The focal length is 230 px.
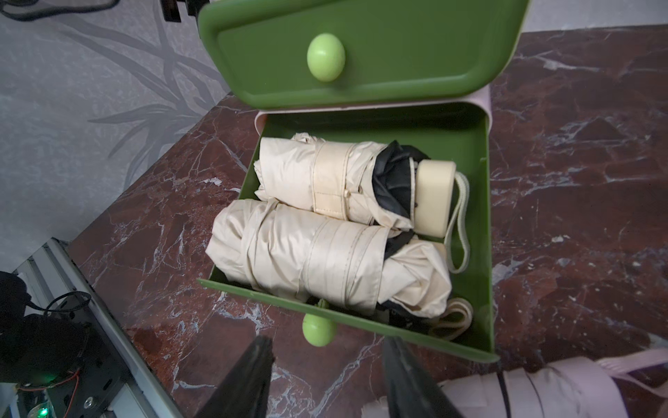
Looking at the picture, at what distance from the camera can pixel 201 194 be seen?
1.395 feet

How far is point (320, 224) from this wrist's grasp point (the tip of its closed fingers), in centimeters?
8.5

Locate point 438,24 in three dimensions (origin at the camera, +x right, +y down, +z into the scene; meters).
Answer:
(0.063, -0.098, 0.131)

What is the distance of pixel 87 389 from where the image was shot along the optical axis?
0.860ft

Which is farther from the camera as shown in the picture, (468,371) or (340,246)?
(468,371)

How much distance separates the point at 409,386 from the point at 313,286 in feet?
0.331

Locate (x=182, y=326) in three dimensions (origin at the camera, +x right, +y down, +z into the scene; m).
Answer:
(-0.177, 0.133, 0.290)

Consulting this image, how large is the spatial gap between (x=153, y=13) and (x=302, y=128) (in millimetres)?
569

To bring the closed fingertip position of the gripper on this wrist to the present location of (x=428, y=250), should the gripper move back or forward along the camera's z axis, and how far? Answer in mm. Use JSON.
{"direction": "forward", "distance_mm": 44}

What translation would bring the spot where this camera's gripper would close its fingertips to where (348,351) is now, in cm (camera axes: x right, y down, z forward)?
(2.1, 7.5, 13.0)

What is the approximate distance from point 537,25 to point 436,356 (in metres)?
0.576

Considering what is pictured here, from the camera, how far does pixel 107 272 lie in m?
0.382

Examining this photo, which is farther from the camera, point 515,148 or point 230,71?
point 515,148

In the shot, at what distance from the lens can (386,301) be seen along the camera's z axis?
0.481 ft

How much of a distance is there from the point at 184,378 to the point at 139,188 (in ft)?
1.325

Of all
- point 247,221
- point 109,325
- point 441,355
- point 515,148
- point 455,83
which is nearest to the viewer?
point 455,83

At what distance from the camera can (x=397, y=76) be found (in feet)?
0.521

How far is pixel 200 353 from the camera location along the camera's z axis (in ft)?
0.868

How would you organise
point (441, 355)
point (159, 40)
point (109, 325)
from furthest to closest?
point (159, 40)
point (109, 325)
point (441, 355)

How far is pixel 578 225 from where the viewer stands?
23.0cm

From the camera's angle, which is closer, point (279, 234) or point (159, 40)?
point (279, 234)

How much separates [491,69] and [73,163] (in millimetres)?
708

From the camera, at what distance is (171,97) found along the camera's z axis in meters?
0.592

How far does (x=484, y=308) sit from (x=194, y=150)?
569 millimetres

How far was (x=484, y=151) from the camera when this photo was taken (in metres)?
0.162

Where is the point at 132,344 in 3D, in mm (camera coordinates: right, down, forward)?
(-245, 157, 296)

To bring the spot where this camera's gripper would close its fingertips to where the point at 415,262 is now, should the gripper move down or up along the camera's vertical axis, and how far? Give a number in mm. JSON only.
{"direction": "up", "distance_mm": 22}
